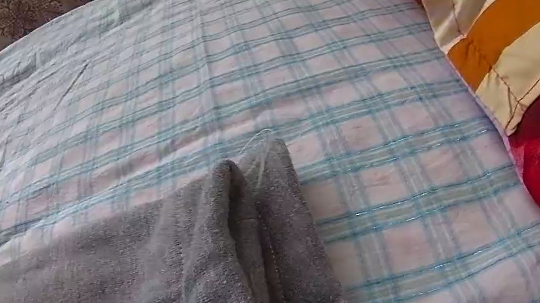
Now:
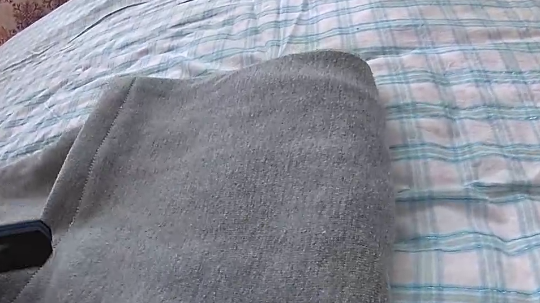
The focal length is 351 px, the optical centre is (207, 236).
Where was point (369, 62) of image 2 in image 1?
[2, 247]
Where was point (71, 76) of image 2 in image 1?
out of view
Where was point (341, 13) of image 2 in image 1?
[11, 178]
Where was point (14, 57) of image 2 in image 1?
out of view
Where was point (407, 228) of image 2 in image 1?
out of view
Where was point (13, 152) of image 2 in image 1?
out of view
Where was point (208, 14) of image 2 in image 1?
out of view
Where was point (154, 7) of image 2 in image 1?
out of view
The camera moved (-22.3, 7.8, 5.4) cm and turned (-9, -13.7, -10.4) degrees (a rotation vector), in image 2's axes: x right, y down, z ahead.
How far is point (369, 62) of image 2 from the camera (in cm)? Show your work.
In image 1: (2, 247)
Lens distortion: too large to triangulate
Estimated depth ~ 22.4 cm
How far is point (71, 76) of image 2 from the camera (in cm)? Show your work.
In image 1: out of view, so can't triangulate
Estimated depth ~ 46.0 cm
